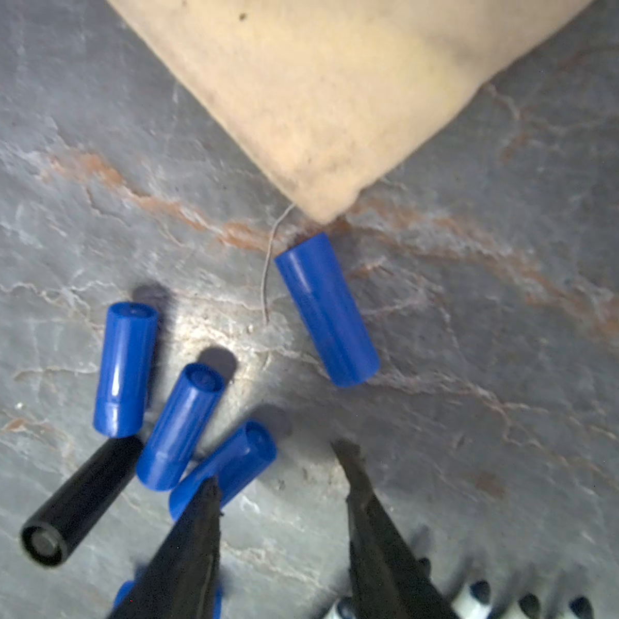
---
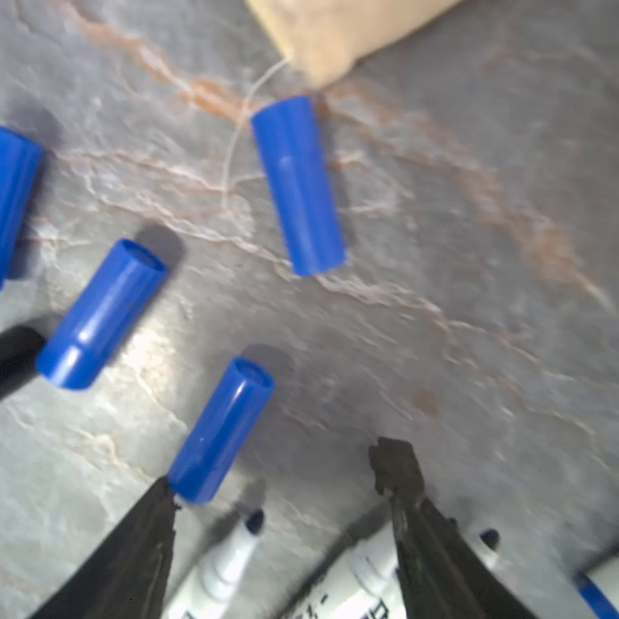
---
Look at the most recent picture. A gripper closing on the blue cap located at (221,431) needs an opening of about 0.5 inches.
